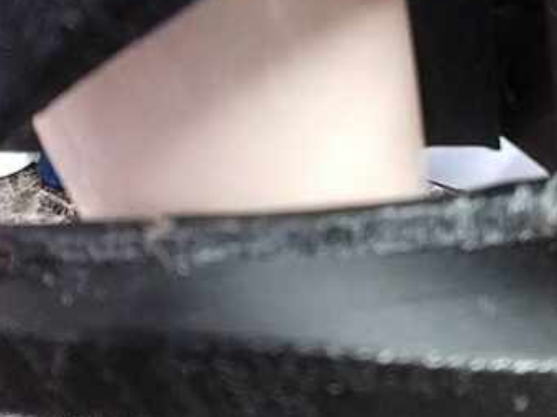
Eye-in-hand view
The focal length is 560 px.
What distance is there between the spot at (155, 279) and the spot at (513, 412)?
1) 1 centimetre
2) 3 centimetres
3) 5 centimetres
2
What distance is there between the spot at (4, 91) and the spot at (28, 375)?
2 centimetres.
What distance is there between the spot at (138, 97) and the spot at (293, 109)?
1 centimetre.
What's the camera's distance to the spot at (513, 412)?
1) 4 centimetres
2) 2 centimetres
1
